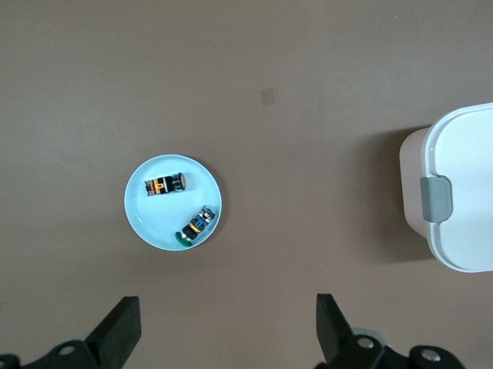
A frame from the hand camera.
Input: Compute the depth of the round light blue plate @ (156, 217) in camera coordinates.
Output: 58.8 cm
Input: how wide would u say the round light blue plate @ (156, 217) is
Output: 18.8 cm
